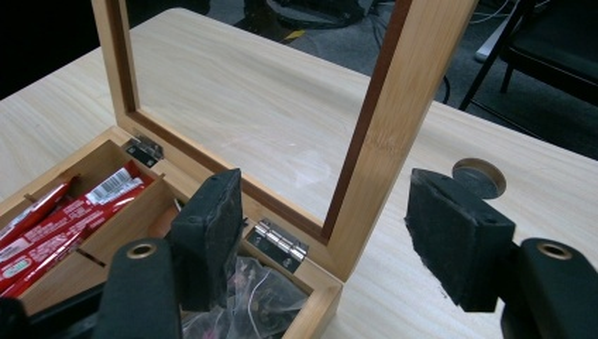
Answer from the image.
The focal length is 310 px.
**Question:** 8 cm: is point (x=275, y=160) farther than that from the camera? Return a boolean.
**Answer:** True

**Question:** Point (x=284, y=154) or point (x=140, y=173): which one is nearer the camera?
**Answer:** Point (x=284, y=154)

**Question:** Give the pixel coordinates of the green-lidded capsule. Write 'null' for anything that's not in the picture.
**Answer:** null

